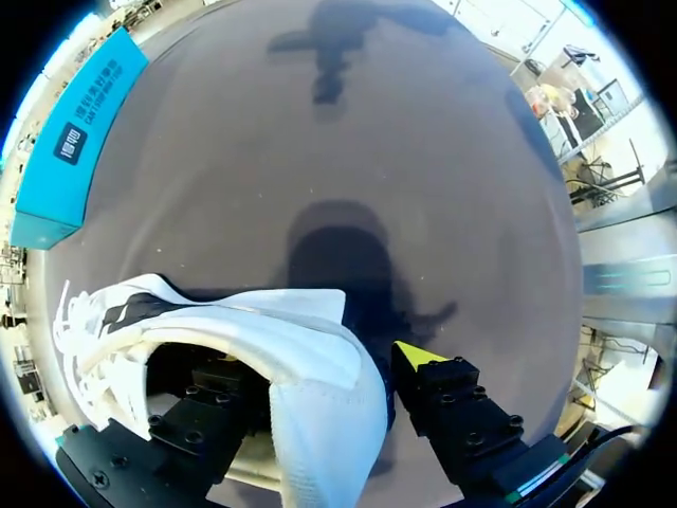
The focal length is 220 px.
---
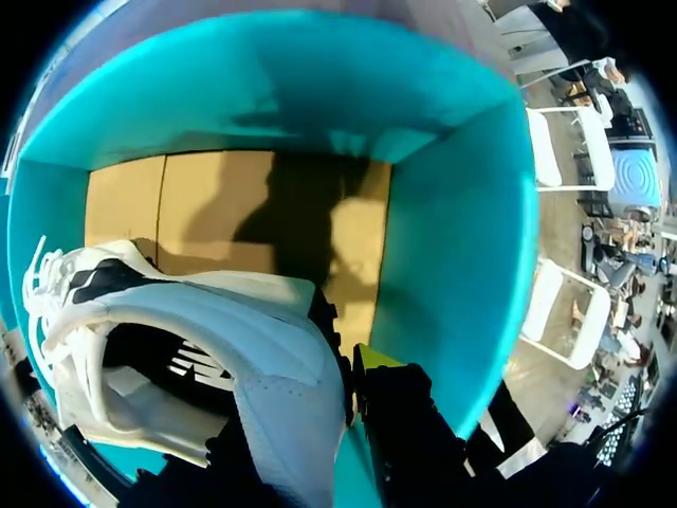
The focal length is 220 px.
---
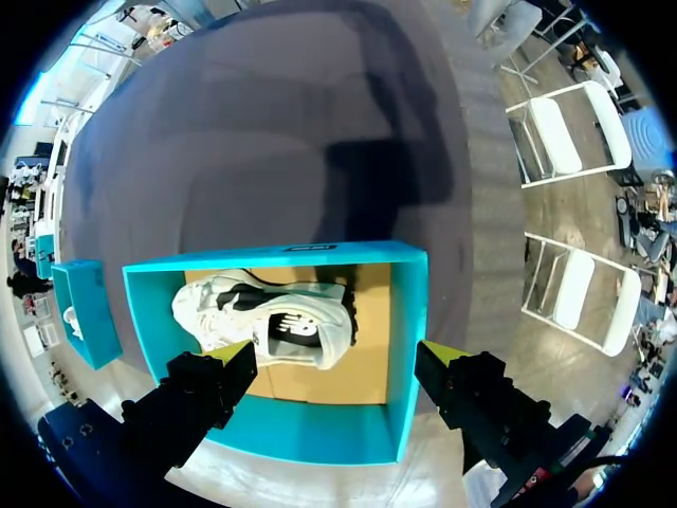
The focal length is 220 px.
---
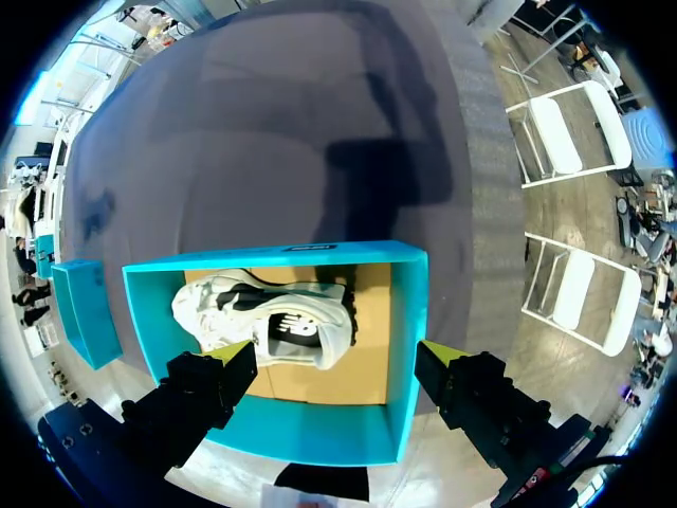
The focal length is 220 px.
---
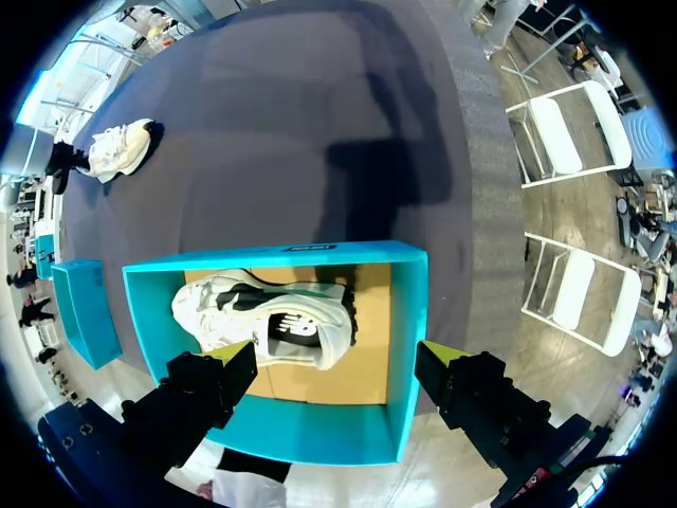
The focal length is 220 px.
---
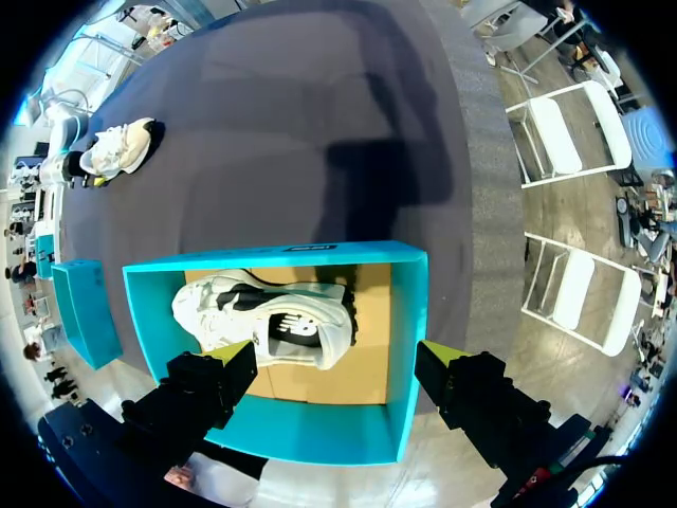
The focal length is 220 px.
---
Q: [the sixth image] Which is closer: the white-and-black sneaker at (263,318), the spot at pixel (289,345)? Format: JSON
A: {"result": "white-and-black sneaker at (263,318)"}
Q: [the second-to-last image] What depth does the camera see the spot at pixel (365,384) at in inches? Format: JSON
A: {"result_in": 13.3}
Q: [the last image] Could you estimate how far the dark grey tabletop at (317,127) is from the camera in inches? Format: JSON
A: {"result_in": 11.6}
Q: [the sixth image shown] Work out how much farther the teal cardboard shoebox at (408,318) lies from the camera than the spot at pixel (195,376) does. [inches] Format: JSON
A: {"result_in": 5.8}
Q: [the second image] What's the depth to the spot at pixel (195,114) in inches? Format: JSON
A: {"result_in": 3.6}
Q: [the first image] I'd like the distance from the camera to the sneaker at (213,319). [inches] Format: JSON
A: {"result_in": 2.6}
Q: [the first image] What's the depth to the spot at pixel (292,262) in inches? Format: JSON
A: {"result_in": 5.8}
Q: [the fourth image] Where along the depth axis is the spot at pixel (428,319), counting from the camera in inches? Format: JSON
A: {"result_in": 12.6}
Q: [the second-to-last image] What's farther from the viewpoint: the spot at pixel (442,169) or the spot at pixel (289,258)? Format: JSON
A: {"result": "spot at pixel (442,169)"}
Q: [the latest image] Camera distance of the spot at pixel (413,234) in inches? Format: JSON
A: {"result_in": 12.0}
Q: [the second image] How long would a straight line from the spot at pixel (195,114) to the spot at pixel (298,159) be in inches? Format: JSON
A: {"result_in": 3.7}
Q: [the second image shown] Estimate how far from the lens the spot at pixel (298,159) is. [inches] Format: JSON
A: {"result_in": 6.7}
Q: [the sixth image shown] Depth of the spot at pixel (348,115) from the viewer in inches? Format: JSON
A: {"result_in": 11.4}
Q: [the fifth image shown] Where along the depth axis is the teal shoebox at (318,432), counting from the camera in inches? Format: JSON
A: {"result_in": 11.1}
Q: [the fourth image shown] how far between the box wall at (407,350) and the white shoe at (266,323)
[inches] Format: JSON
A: {"result_in": 6.0}
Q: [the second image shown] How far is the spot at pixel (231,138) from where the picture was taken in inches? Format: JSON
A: {"result_in": 5.3}
